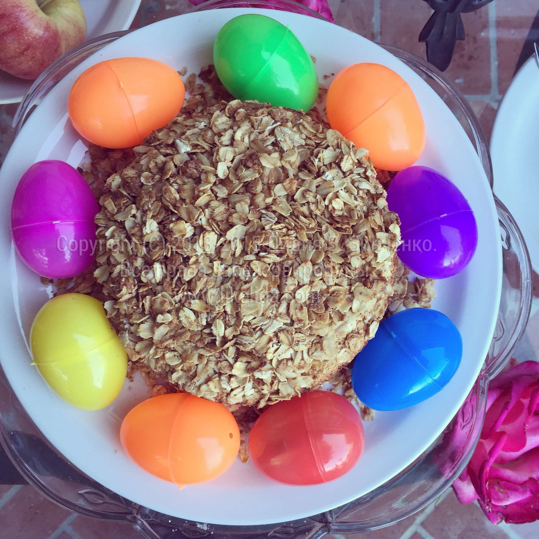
Looking at the purple plastic egg near (54, 219), how wide is it? 4.2cm
Where along the depth axis is the red plastic egg near (307, 439), counting from the camera? 36.7cm
Compute the depth of the orange plastic egg near (181, 438) in camera coordinates. 36.0cm
